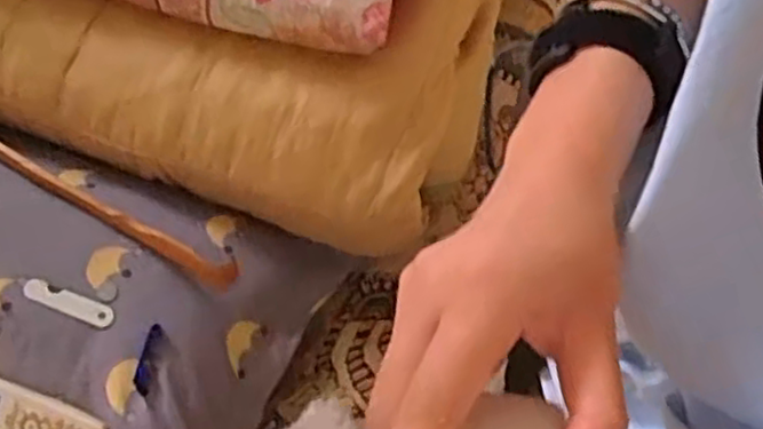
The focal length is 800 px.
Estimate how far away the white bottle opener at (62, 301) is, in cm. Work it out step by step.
Edges: (23, 283), (113, 321)
Actual size ≈ 9.2 cm
Size in the image = √((113 - 23)² + (321 - 283)²) = 98 px
Distance = focal length · actual size / size in the image = 800 · 9.2 / 98 = 75.1 cm
